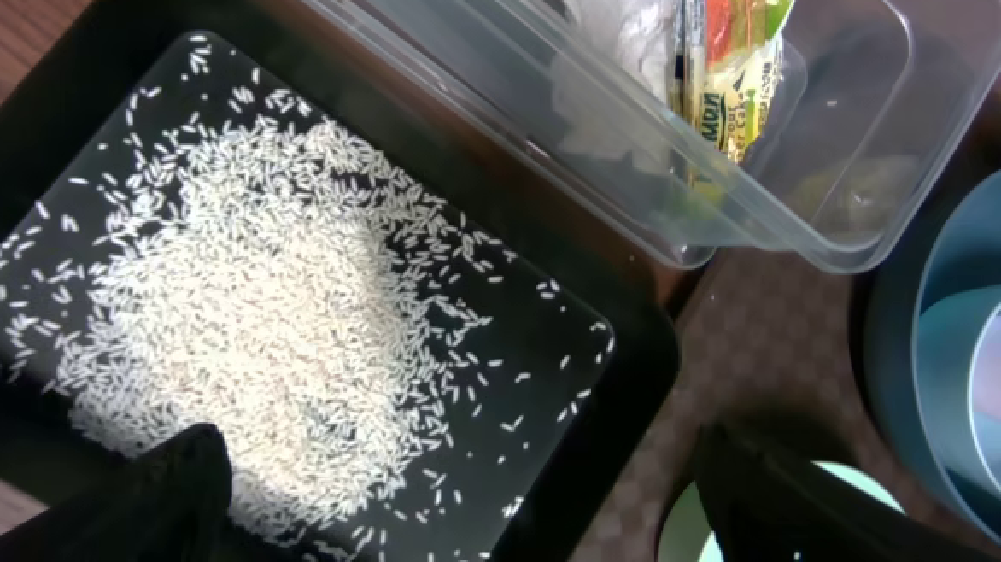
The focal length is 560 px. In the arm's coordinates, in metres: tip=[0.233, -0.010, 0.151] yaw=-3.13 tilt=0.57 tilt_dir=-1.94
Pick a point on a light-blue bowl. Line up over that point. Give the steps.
Light-blue bowl: pixel (923, 265)
Where the gripper would land: (374, 353)
Error right in the picture ≈ 0.253 m
Error up in the picture ≈ 0.041 m
Picture right, in the arm's axes = (cos(yaw), sin(yaw)) = (cos(-3.13), sin(-3.13)) = (-1.000, -0.012)
Picture up, in the arm's axes = (-sin(yaw), cos(yaw)) = (0.012, -1.000)
Move = error right * picture right + error up * picture up = 0.253 * (-1.000, -0.012) + 0.041 * (0.012, -1.000) = (-0.253, -0.044) m
New position = tip + move = (0.233, -0.010) + (-0.253, -0.044) = (-0.020, -0.054) m
Distance to move = sqrt((-0.253)^2 + (-0.044)^2) = 0.257 m
Lined up before moving (within 0.02 m)? 0.257 >= 0.02, so no
